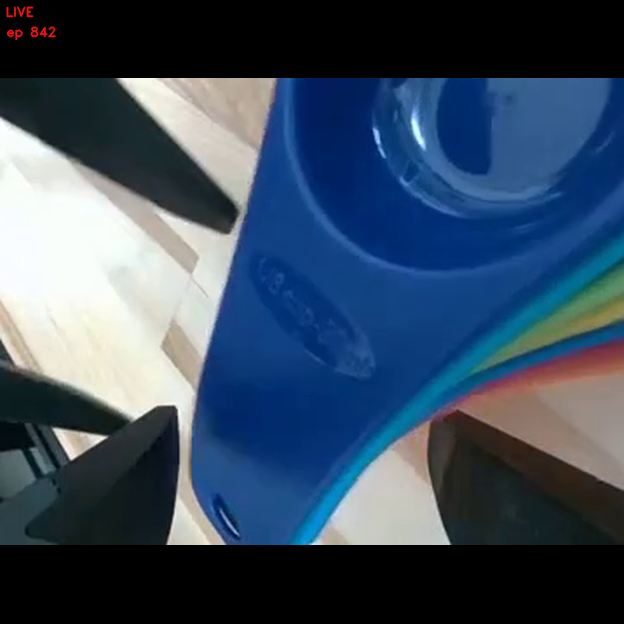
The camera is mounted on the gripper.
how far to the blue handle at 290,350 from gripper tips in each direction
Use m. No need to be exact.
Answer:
Left: 0.00 m; up: 0.02 m; back: 0.01 m.
